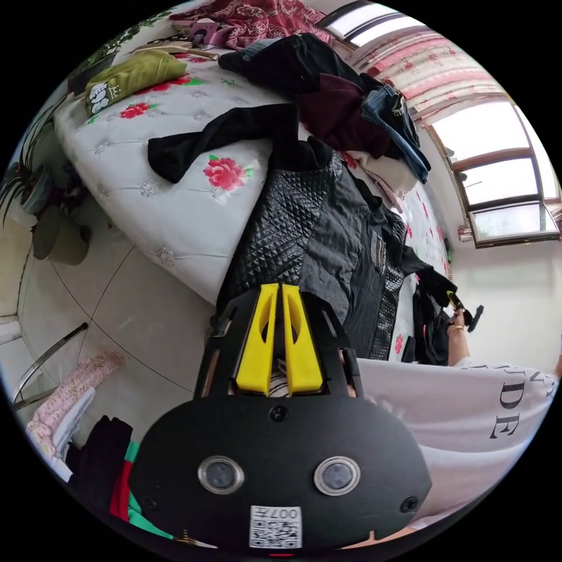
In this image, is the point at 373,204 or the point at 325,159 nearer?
the point at 325,159

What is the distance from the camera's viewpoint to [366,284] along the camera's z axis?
418 millimetres

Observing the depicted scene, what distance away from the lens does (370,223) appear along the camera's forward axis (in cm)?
46.4

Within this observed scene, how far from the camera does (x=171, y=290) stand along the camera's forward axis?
913 millimetres

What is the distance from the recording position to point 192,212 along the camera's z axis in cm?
23.9

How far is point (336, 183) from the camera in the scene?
34.8cm

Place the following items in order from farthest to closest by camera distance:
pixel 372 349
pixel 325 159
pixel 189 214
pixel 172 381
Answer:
pixel 172 381, pixel 372 349, pixel 325 159, pixel 189 214

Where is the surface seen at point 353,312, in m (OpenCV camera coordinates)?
(0.176, 0.066, 0.385)

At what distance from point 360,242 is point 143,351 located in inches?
51.38

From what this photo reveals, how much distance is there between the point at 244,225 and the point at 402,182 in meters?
0.663

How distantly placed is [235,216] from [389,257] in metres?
0.507

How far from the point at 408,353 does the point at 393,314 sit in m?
0.327

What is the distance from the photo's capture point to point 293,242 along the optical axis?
1.038ft

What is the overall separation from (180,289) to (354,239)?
1.019 meters

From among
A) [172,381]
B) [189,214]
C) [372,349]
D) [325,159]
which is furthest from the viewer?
[172,381]

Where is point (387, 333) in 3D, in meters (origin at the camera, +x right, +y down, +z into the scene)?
(0.349, 0.159, 0.473)

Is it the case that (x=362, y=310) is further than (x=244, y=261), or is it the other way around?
(x=362, y=310)

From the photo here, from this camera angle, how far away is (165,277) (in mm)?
896

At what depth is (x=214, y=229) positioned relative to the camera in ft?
0.842

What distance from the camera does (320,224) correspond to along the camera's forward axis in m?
0.345

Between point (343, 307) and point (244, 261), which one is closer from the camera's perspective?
point (244, 261)

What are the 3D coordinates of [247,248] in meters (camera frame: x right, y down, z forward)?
(-0.060, -0.062, 0.266)

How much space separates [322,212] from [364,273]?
19.9 cm
